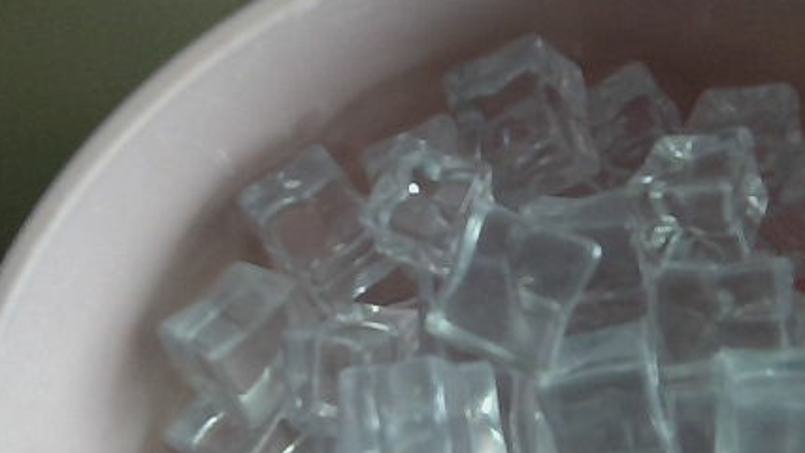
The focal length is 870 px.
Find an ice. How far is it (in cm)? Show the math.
Pixel: (419, 416)
Endpoints: (340, 424), (498, 410)
Apparent span = √((498 - 340)² + (424 - 410)²) = 159 px
Real span ≈ 2.8 cm
Distance from the camera = focal length · real span / apparent span = 870 · 2.8 / 159 = 15.3 cm
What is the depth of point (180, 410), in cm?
18.3
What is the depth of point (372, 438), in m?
0.151
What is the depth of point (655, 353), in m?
0.158
